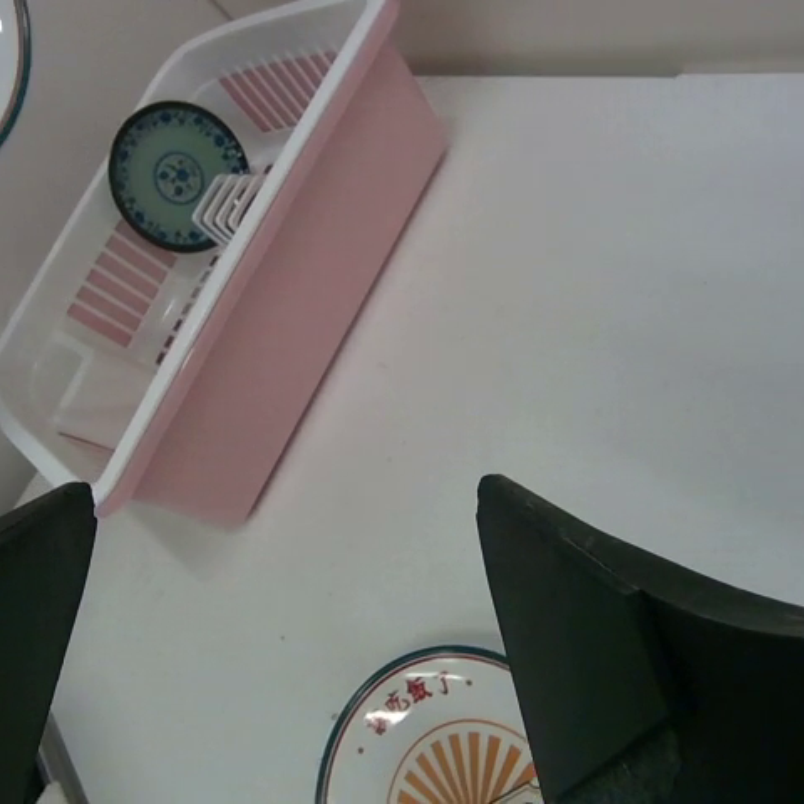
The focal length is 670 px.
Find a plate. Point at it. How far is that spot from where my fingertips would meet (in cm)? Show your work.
Where the fingertips would meet: at (284, 492), depth ≈ 14.9 cm
Plate: at (173, 149), depth ≈ 67.1 cm
Forward = object depth - fingertip depth = 67.1 - 14.9 = 52.2 cm
Right of the fingertips ≈ -13.2 cm
Down from the fingertips ≈ -28.1 cm
Total distance = sqrt(forward^2 + right^2 + down^2) = sqrt(52.2^2 + (-13.2)^2 + (-28.1)^2) = 60.7 cm
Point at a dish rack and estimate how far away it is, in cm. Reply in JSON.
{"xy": [109, 359], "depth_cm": 60.7}
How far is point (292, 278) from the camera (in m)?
0.48
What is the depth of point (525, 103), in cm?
53.4
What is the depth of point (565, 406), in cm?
40.4
